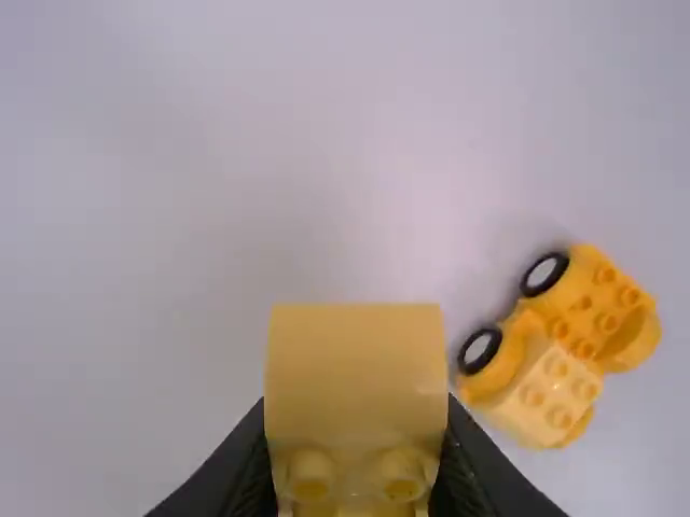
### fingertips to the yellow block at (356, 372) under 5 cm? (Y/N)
Y

